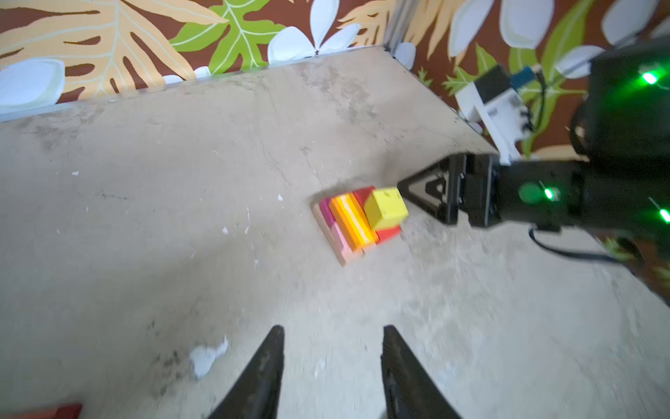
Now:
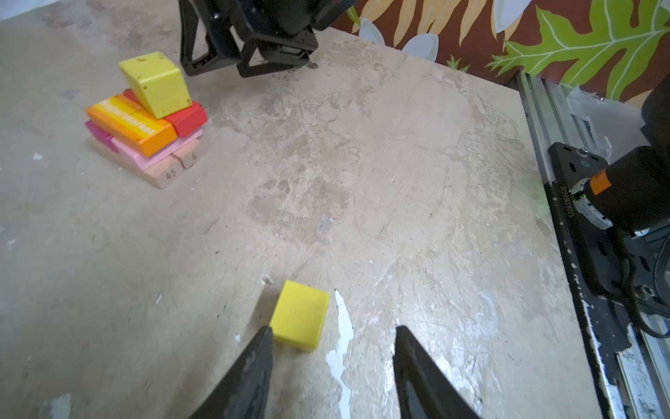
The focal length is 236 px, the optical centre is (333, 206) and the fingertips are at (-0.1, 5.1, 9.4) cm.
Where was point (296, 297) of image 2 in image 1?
out of view
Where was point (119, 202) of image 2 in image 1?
[316, 263]
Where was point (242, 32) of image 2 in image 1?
[475, 221]
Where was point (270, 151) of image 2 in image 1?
[422, 271]
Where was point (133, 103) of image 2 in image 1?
[359, 207]
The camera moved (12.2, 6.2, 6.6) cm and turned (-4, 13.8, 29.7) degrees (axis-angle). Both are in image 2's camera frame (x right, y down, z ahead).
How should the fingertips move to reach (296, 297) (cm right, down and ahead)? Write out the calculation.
Match in image 1: out of view, so can't triangulate
Depth by eye: about 14.4 cm
Right of the camera: about -2.3 cm
Down from the camera: about 5.2 cm
From the fingertips = (right, down, depth) - fingertips = (-2.3, 5.2, 14.4) - (-0.1, 5.1, 9.4) = (-2.2, 0.1, 5.0) cm
Between the fingers? no
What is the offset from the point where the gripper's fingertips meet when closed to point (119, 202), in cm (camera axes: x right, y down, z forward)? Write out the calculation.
Match in image 1: (316, 263)
Lens distortion: small
Corrected for the turn = (316, 263) rotated by (4, -13.8, -29.7) degrees = (288, 264)
Shift in x = 288 - 119 = 169 px
Pixels from centre = 288 - 333 = -45 px
Depth = (focal length * move right - pixels from centre * move ahead) / shift = (236 * 12.2 - (-45) * 6.6) / 169 = (2879.2 - (-297)) / 169 = 3176.2 / 169 = 18.8 cm
Right of the camera: about -17.2 cm
Down from the camera: about -0.3 cm
From the fingertips = (right, down, depth) - fingertips = (-17.2, -0.3, 18.8) - (-0.1, 5.1, 9.4) = (-17.1, -5.4, 9.4) cm
Between the fingers? no
